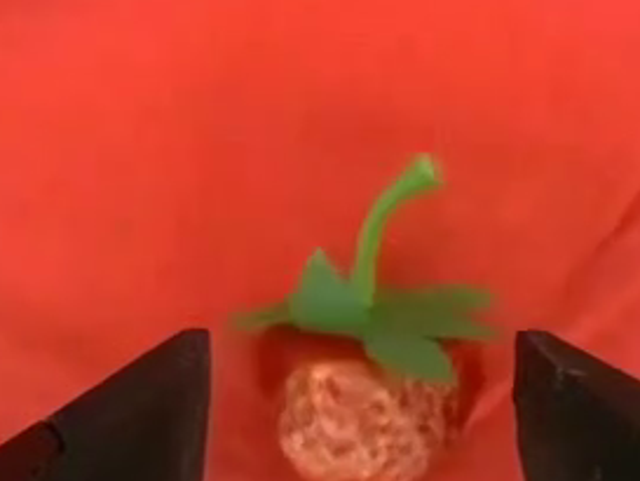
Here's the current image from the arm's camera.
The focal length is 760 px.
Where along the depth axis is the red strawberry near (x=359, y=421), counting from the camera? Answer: Close to 11 cm.
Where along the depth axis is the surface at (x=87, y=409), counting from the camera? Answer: Close to 8 cm.
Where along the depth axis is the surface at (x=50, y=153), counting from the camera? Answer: Close to 12 cm.
